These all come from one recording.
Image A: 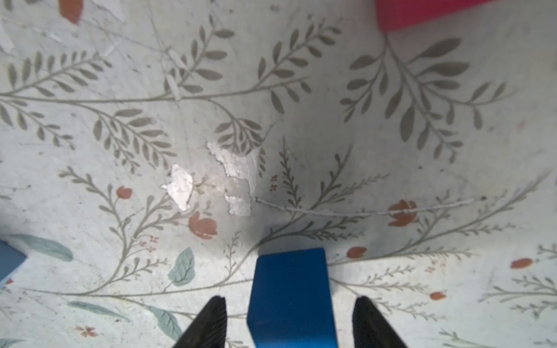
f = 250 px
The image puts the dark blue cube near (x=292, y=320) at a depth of 8.5 centimeters.
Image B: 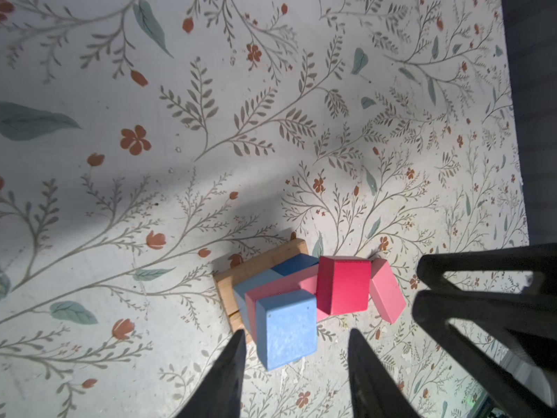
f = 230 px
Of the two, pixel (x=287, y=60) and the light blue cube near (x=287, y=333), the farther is pixel (x=287, y=60).
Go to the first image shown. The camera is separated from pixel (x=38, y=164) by 9.9 centimeters.
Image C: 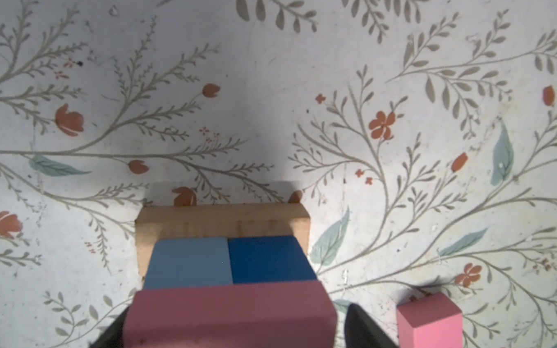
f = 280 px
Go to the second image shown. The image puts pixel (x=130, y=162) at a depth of 15.5 centimeters.
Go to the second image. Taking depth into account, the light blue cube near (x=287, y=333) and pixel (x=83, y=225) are 13.1 centimeters apart.
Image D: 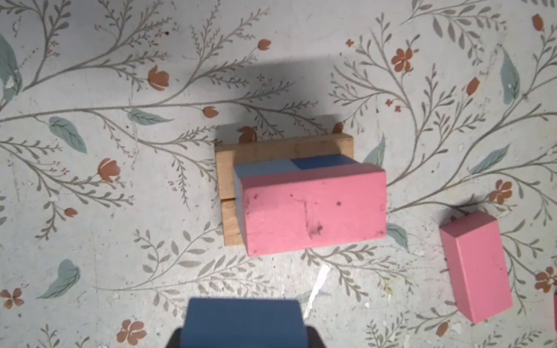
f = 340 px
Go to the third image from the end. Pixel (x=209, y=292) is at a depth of 17.6 centimeters.
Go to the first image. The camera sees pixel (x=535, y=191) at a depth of 8.9 centimeters.
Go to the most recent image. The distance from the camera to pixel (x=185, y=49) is 17.2 centimeters.
